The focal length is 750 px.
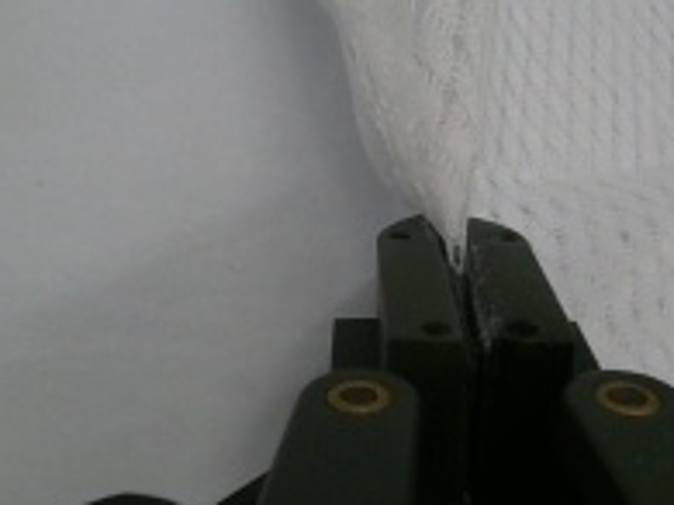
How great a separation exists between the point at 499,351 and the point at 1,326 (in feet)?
0.210

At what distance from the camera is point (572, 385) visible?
0.241 ft

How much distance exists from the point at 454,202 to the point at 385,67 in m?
0.024

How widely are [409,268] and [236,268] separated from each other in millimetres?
32

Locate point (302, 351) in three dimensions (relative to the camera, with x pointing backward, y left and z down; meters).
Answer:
(-0.113, 0.005, 0.015)

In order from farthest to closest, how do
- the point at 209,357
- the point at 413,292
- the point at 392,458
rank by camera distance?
the point at 209,357 → the point at 413,292 → the point at 392,458

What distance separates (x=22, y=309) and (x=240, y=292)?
0.097ft

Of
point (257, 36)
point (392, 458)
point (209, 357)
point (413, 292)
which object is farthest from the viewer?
point (257, 36)

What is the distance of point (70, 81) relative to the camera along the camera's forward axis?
0.113 meters

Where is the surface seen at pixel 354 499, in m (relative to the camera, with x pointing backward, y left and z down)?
(-0.059, -0.001, 0.020)

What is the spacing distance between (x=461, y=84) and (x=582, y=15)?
0.176ft

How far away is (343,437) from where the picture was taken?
67 millimetres

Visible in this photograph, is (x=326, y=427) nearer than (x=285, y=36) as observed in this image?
Yes

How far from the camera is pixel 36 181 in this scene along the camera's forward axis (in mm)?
107

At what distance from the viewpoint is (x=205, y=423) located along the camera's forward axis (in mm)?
105

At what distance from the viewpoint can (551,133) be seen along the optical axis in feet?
0.488

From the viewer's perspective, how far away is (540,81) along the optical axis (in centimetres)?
15.4

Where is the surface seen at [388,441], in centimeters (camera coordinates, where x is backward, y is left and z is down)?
(-6.6, -0.5, 1.7)

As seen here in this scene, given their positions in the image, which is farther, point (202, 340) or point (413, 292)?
point (202, 340)

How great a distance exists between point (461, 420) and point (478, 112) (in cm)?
7.3

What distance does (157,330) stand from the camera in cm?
10.6

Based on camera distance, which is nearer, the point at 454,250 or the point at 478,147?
the point at 454,250

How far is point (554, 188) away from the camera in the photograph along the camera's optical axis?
0.141 metres
